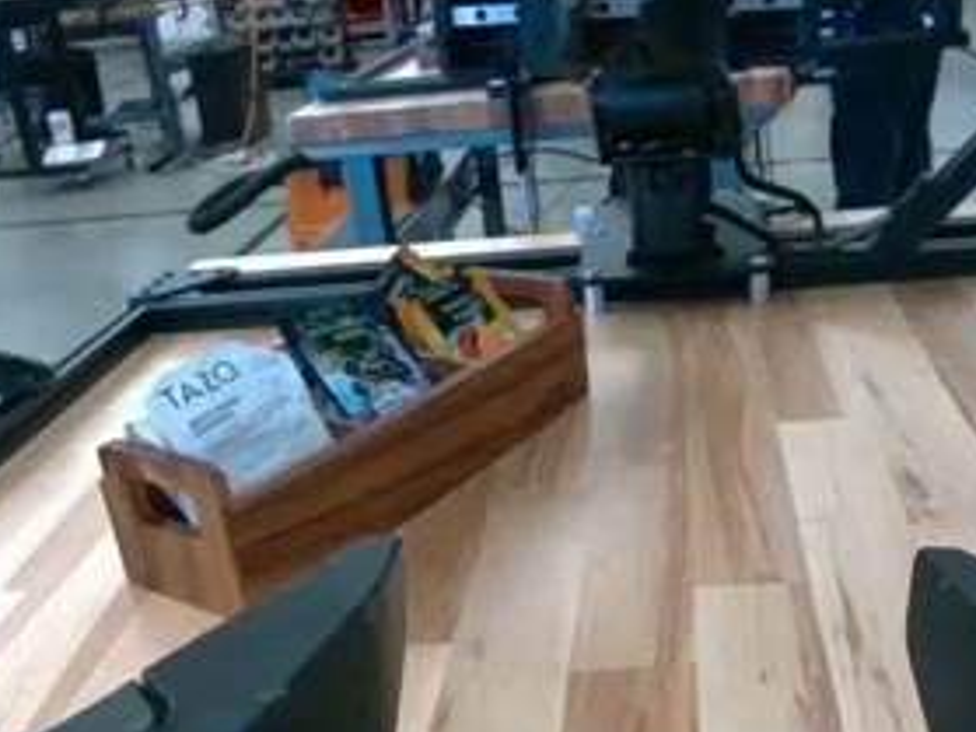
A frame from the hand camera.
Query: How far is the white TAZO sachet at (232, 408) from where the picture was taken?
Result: Depth: 45.8 cm.
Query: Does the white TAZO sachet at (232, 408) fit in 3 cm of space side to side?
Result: nope
